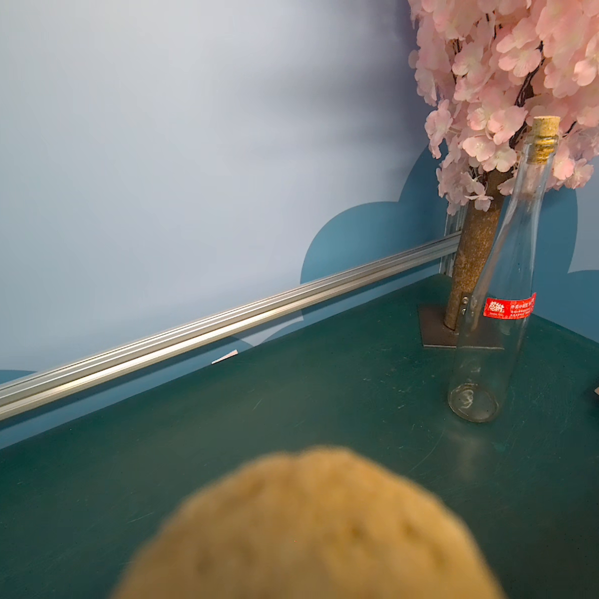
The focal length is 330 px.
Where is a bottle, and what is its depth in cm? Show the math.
Location: (499, 310)
Edge pixels: (465, 418), (557, 117)
Apparent size = √((557 − 465)² + (418 − 117)²) = 315 px
True size ≈ 33.8 cm
Distance = focal length × true size ÷ apparent size = 330 × 33.8 ÷ 315 = 35.4 cm
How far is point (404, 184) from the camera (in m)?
0.687
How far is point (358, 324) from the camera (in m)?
0.659
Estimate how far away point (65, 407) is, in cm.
47.4
